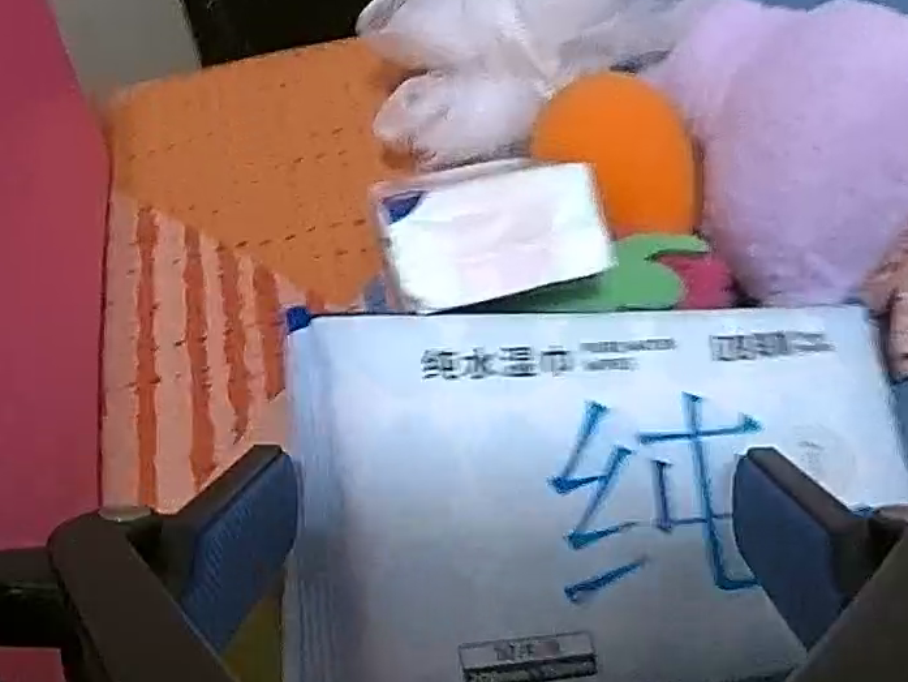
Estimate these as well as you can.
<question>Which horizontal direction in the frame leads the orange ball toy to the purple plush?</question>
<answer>Right.</answer>
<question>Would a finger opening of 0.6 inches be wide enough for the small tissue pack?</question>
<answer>No.</answer>
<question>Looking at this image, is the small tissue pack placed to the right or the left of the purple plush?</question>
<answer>Left.</answer>
